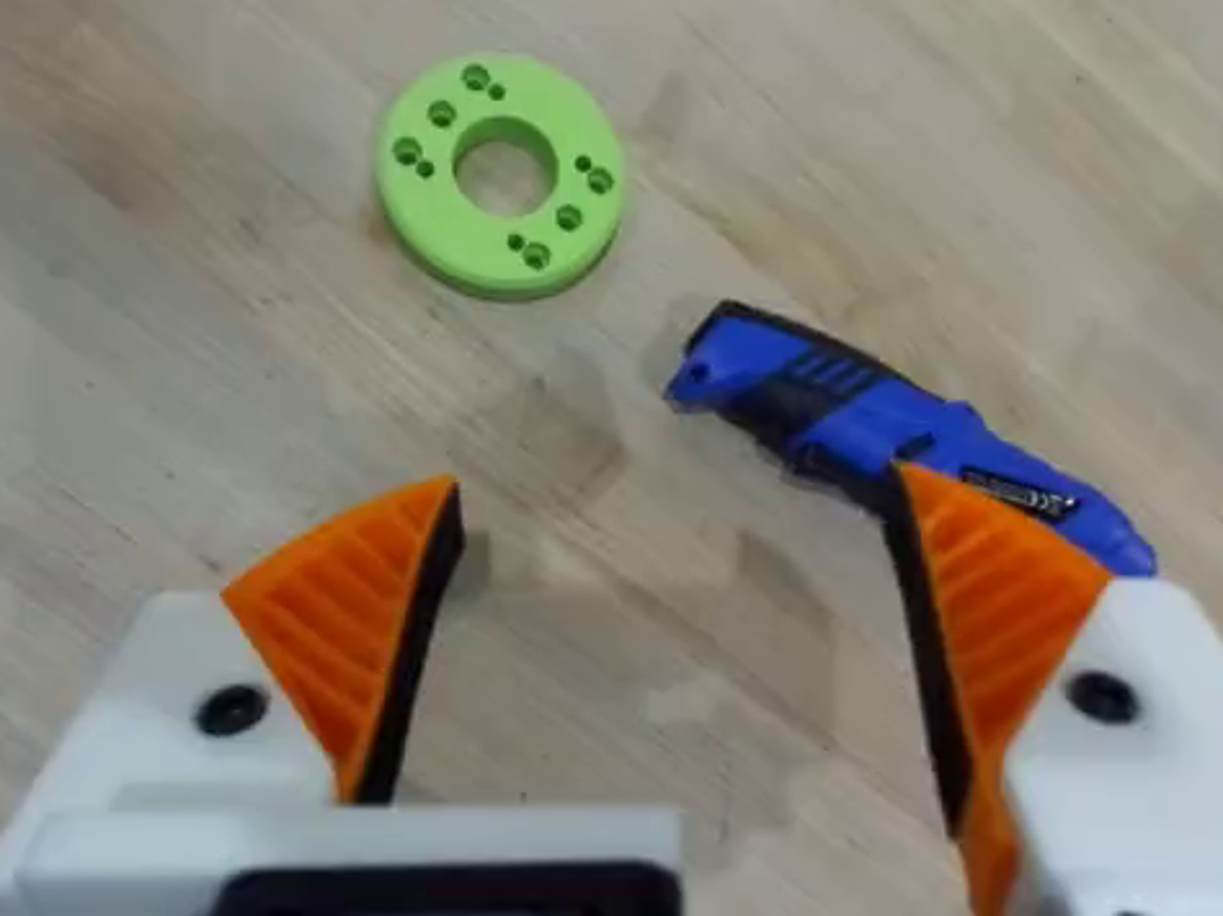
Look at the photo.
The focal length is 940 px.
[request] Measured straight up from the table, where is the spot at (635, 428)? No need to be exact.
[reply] About 0in.
